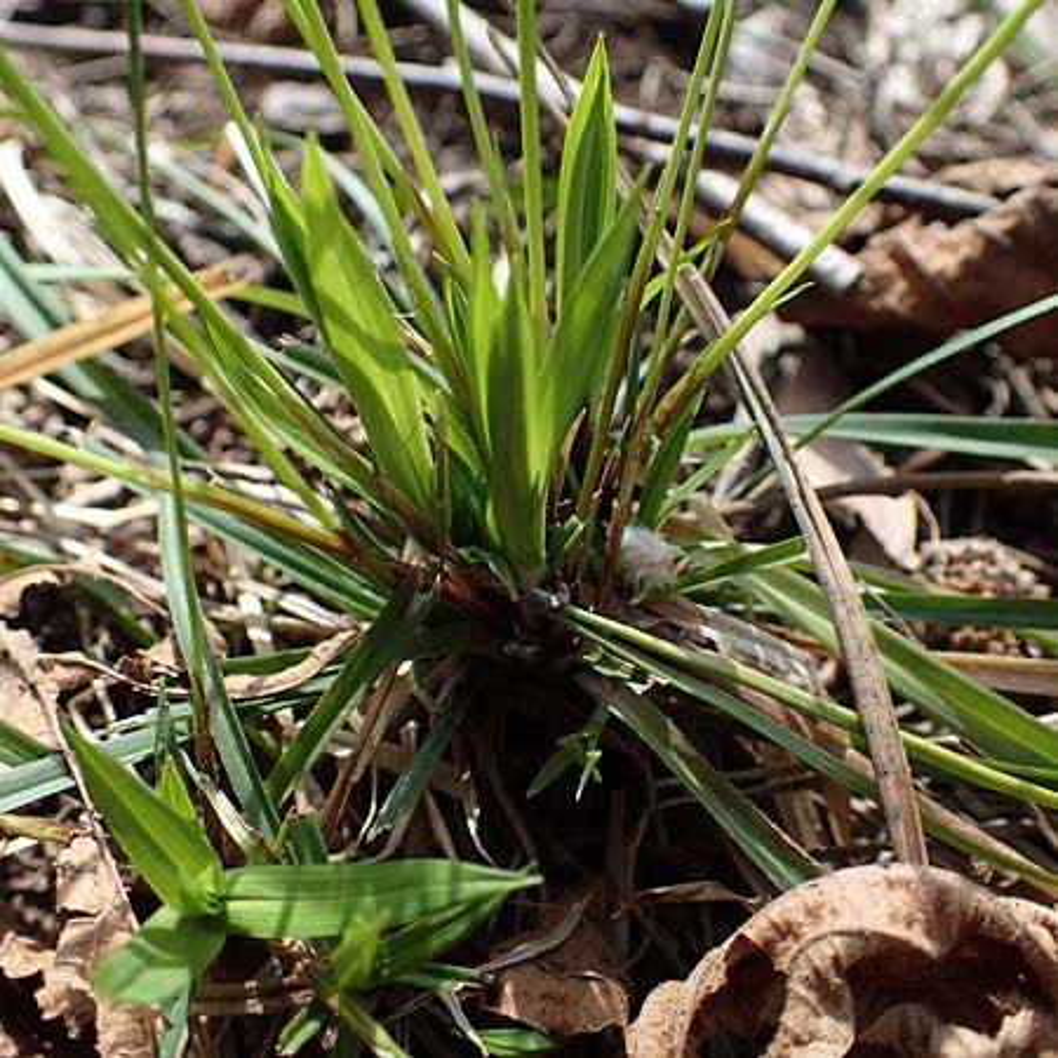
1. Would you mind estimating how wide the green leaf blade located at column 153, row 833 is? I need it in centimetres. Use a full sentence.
The green leaf blade located at column 153, row 833 is approximately 0.7 centimetres in width.
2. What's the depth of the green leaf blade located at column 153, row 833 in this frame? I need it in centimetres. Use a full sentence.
The green leaf blade located at column 153, row 833 lies at roughly 22.2 centimetres from the camera.
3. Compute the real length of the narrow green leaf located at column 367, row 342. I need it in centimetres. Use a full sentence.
The longest side of the narrow green leaf located at column 367, row 342 is approximately 4.1 centimetres.
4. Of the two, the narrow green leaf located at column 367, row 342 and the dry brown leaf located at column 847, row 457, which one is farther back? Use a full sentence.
Of the narrow green leaf located at column 367, row 342 and the dry brown leaf located at column 847, row 457, the more distant from the viewpoint is the dry brown leaf.
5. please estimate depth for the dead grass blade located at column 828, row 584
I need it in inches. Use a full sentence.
The depth of the dead grass blade located at column 828, row 584 is 9.8 inches.
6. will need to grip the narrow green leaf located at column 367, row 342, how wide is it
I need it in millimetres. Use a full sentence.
Measured across, the narrow green leaf located at column 367, row 342 comes to 7 millimetres.
